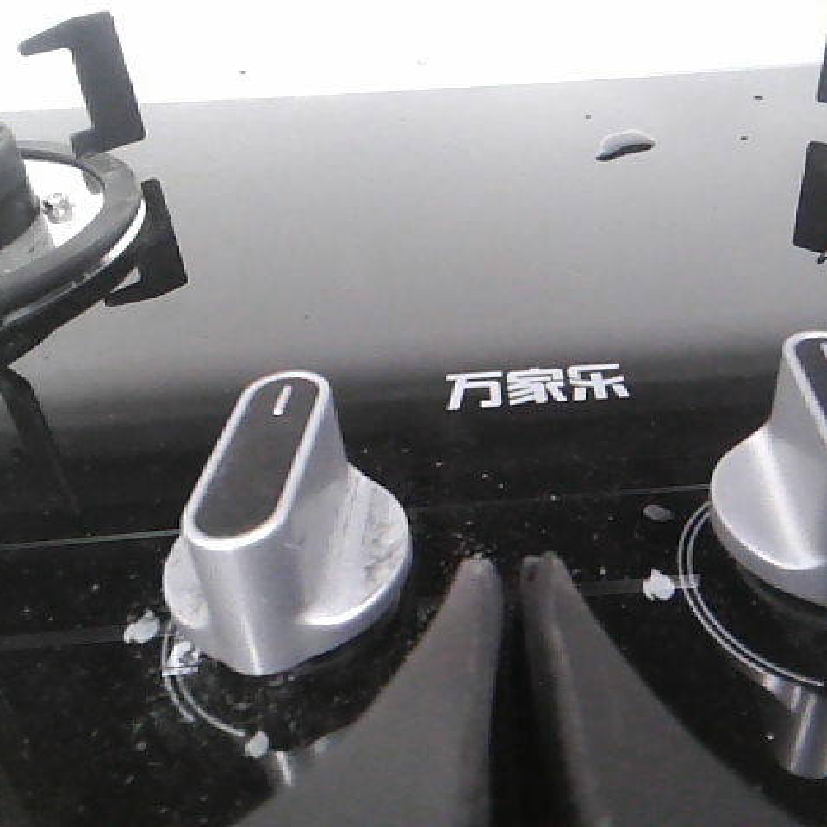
Could you tell me how far to the left or right the knobs @ <290, 519> is from the fingers (cm)?
Answer: Left by 3.3 cm
How far must I push the gripper forward so the fingertips line up with the knobs @ <290, 519> (cm)?
Answer: 1.5 cm
